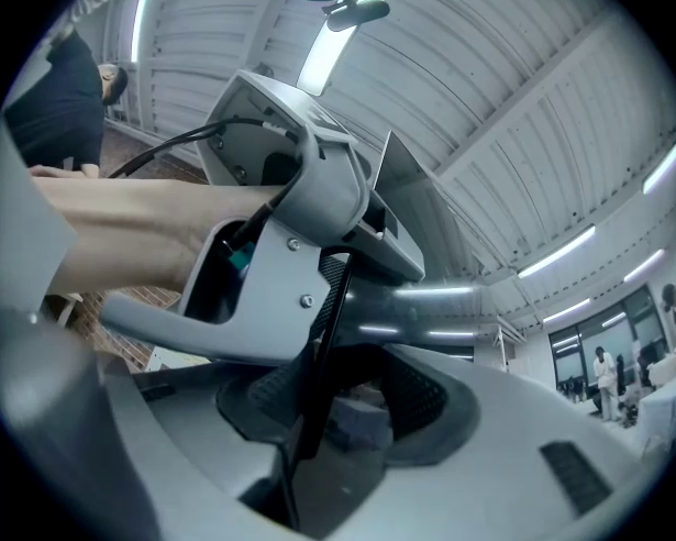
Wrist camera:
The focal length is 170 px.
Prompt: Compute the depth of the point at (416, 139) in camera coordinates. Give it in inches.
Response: 45.0 inches

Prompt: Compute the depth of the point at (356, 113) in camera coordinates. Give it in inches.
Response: 43.5 inches

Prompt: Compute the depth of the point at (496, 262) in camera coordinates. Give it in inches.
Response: 74.2 inches

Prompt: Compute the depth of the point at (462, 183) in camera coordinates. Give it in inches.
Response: 51.1 inches

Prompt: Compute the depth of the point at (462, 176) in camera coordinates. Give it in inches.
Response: 49.2 inches

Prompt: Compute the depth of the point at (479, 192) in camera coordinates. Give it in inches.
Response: 51.0 inches

